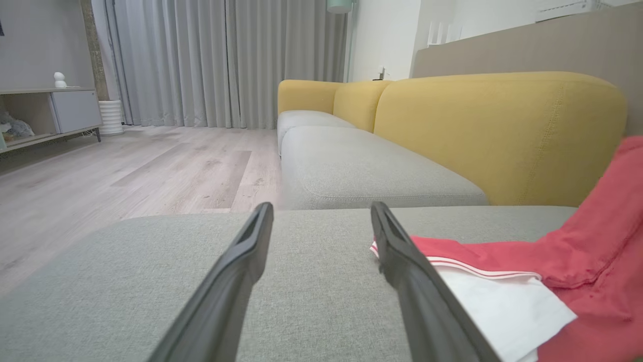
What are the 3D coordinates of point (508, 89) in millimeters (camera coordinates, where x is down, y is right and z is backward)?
(-301, 550, -696)

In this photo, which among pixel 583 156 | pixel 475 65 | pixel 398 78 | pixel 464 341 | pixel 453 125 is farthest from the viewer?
pixel 398 78

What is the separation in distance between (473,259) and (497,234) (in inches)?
5.26

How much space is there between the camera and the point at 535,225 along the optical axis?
407mm

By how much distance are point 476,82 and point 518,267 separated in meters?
0.80

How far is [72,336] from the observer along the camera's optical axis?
191 mm

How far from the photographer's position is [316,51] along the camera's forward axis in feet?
10.92

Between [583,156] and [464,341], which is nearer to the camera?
[464,341]

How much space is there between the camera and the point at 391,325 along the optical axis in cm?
21.3

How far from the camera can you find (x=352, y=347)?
0.19 m

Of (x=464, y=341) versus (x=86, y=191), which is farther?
(x=86, y=191)

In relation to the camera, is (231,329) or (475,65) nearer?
(231,329)

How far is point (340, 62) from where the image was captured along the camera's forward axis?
11.291 feet

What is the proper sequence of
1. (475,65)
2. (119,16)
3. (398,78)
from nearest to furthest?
(475,65), (398,78), (119,16)

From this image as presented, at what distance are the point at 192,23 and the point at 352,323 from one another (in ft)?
12.73

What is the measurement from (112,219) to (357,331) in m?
1.26

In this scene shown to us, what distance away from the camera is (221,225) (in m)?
0.37

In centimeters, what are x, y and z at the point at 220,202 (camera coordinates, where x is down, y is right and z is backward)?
(5.6, -52.5, -126.9)

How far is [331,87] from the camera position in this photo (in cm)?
265.3

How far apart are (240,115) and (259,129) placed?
351mm

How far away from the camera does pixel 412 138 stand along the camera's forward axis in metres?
1.17

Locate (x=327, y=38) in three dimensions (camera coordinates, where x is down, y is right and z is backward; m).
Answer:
(-2.087, 0.090, -3.299)

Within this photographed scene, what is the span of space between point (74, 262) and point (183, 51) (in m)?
3.65
